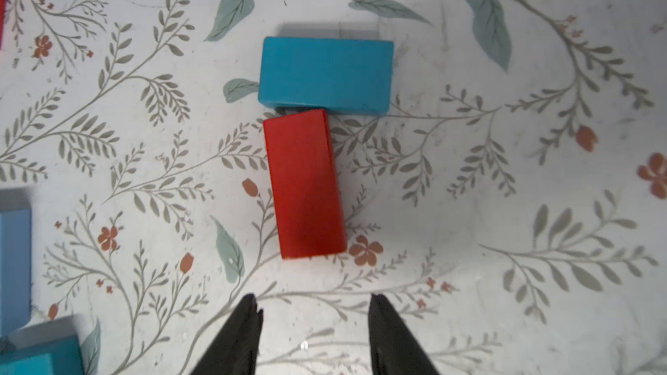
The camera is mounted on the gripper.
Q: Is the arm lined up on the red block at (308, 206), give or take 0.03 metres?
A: yep
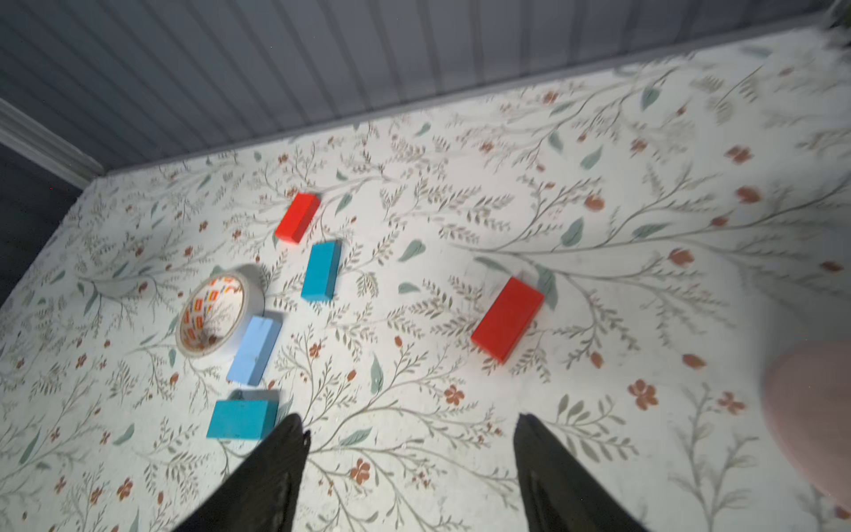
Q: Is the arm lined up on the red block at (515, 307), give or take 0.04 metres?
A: nope
